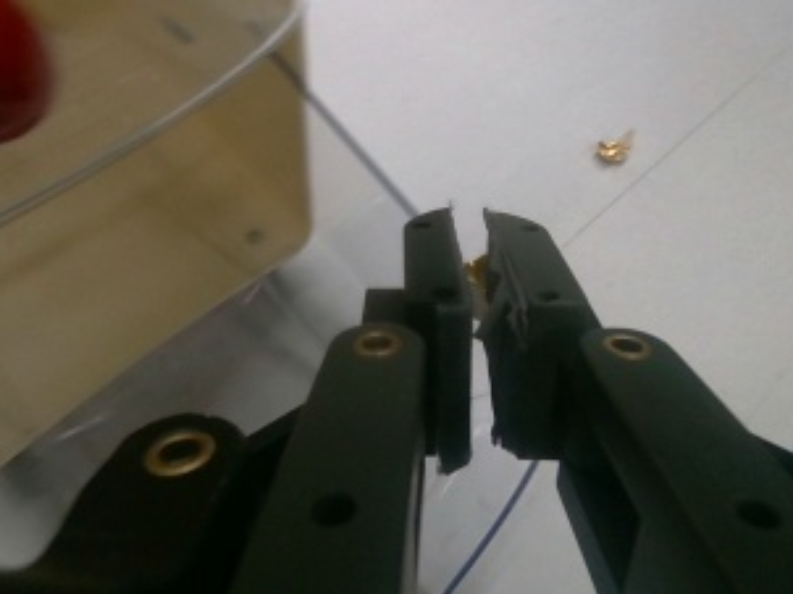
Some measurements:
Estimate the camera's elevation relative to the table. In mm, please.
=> The camera is at 184 mm.
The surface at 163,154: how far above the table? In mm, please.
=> Its height is 18 mm.
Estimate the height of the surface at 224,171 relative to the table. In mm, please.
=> It's 19 mm up.
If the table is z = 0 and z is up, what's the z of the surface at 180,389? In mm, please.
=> Its height is 0 mm.
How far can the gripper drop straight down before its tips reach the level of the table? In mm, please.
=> I'd estimate 90 mm.
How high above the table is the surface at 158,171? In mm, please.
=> Its height is 18 mm.
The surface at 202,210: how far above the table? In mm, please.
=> Its height is 18 mm.
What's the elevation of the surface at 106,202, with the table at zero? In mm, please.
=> It's 18 mm up.
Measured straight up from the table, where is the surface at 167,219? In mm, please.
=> It's 18 mm up.
